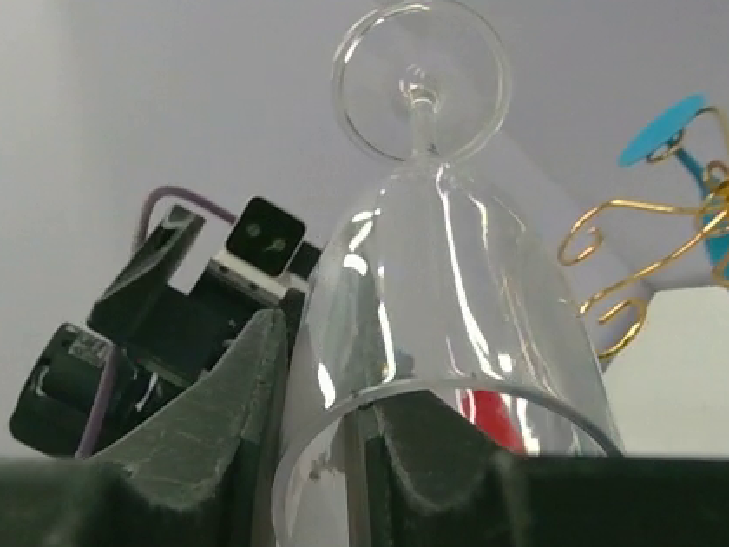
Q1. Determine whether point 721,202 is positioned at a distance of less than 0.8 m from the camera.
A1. Yes.

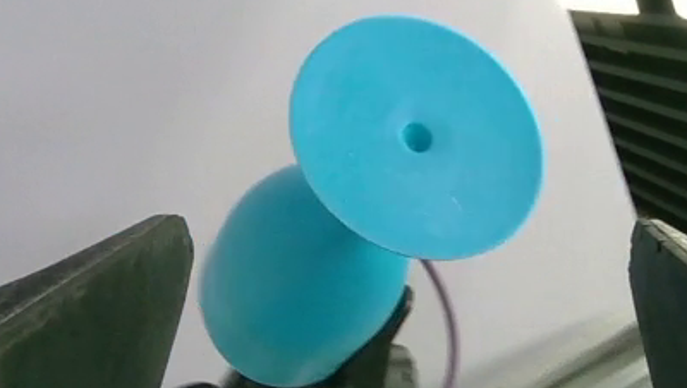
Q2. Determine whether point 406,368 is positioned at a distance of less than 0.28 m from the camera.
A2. No.

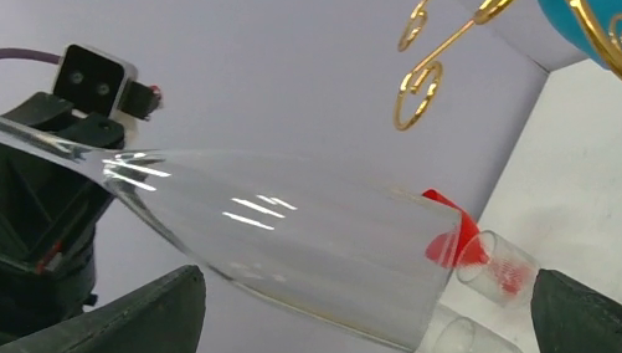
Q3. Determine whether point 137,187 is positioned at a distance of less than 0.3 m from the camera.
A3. Yes.

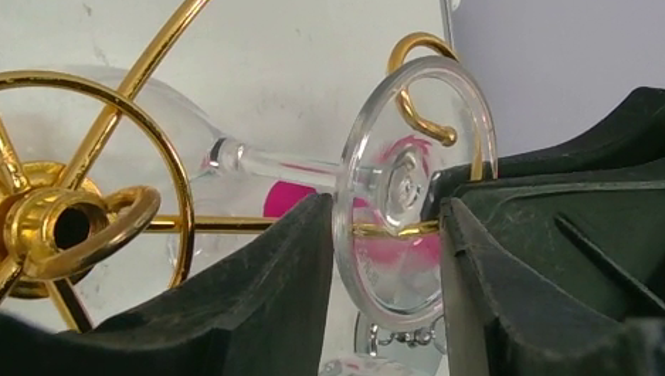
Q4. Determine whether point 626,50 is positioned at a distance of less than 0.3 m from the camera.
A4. No.

